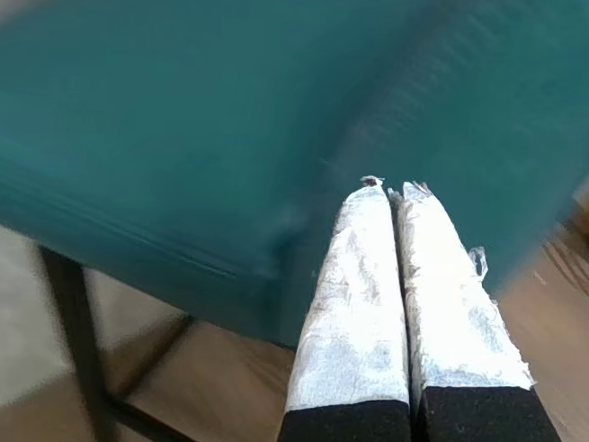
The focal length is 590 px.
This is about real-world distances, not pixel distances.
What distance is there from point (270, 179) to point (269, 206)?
0.067 ft

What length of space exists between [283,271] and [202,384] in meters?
0.674

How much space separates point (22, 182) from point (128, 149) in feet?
0.196

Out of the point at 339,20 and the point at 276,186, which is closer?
the point at 276,186

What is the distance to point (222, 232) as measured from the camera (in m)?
0.285

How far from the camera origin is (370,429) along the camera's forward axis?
7.4cm

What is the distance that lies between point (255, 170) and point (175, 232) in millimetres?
52

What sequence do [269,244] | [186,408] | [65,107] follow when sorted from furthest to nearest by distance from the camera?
[186,408], [65,107], [269,244]

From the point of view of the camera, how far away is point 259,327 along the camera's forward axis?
11.50 inches

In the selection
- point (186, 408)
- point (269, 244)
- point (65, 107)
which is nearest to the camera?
point (269, 244)

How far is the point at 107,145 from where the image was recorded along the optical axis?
0.330 meters

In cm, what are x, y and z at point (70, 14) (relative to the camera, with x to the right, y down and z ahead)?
(-16.1, -14.8, 43.6)

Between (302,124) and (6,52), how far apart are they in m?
0.212

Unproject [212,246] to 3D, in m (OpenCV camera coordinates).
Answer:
(-0.039, 0.012, 0.285)

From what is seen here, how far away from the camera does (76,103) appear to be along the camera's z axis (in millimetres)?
358

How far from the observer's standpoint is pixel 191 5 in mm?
443

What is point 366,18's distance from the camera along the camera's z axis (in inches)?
16.80

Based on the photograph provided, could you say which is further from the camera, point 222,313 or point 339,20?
point 339,20

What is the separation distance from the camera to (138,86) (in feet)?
1.210

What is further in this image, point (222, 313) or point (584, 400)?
point (584, 400)

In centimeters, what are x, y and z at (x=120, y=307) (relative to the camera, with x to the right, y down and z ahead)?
(-28.6, 14.3, 98.9)

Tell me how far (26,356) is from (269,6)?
2.368 ft

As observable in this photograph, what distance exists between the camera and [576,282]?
3.394 feet
